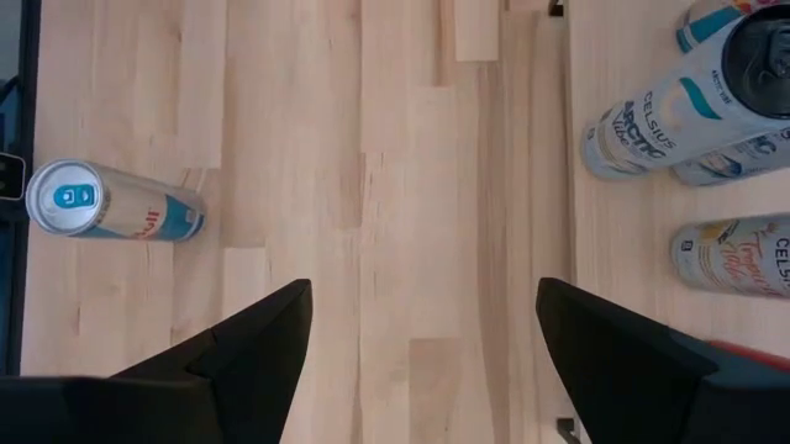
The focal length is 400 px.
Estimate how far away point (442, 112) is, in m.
0.389
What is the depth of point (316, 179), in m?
0.388
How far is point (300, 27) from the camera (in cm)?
39.9
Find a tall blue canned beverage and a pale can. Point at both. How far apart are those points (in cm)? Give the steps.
Tall blue canned beverage: at (91, 201), depth ≈ 25.5 cm
Pale can: at (731, 253), depth ≈ 26.6 cm
Difference across the image ≈ 42.4 cm
Depth difference = 26.6 − 25.5 = 1.1 cm
Distance = √(difference across the image² + depth difference²) = √(42.4² + 1.1²) = 42.4 cm
